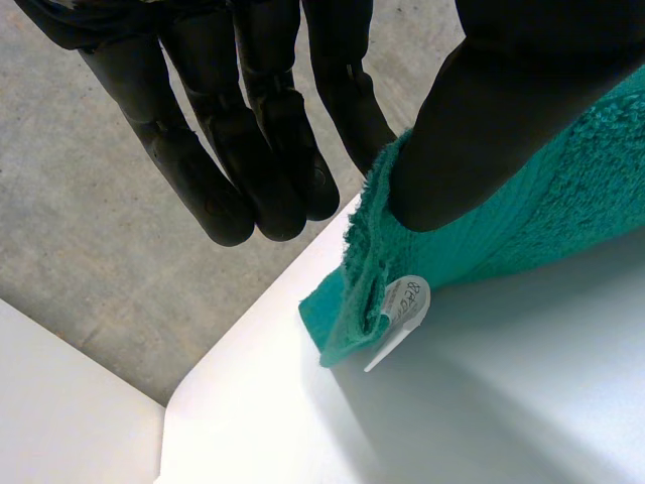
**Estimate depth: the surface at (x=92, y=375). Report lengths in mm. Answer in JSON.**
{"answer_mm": 508}

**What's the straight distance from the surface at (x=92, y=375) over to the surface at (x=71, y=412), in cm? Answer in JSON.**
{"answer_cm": 8.2}

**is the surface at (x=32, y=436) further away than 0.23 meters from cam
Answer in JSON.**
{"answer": true}

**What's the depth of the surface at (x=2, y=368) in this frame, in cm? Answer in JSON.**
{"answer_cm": 40.9}

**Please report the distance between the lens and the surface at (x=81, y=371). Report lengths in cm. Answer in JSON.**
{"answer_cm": 49.6}

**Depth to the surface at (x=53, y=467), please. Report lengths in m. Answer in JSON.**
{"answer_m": 0.363}

